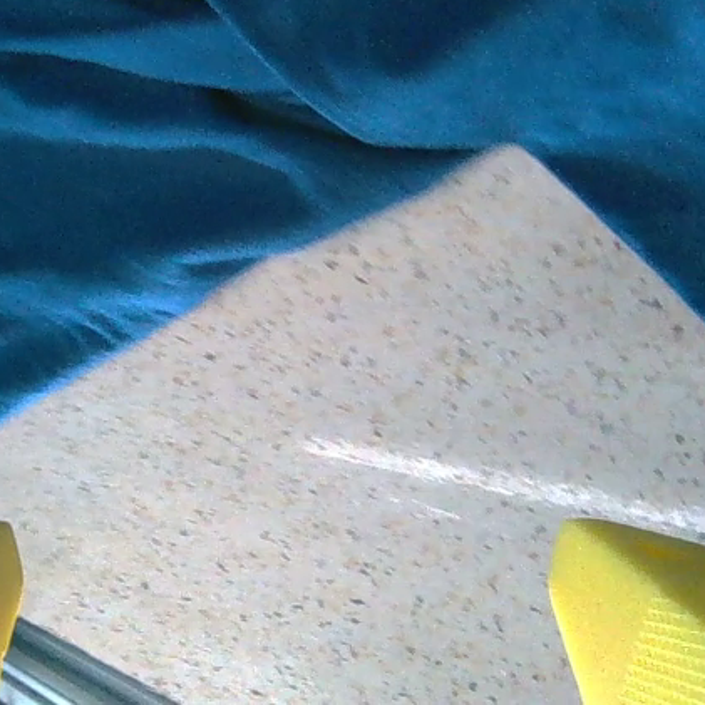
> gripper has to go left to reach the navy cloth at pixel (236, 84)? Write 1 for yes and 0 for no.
1
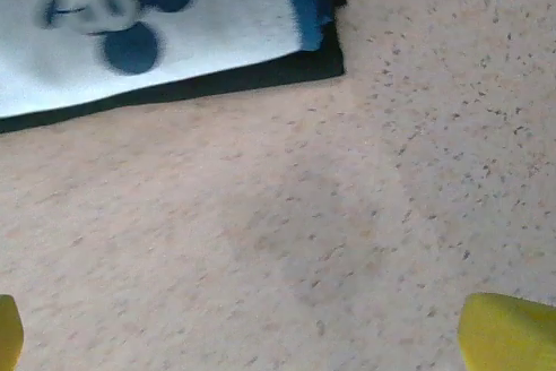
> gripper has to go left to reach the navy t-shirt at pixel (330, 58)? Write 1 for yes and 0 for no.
0
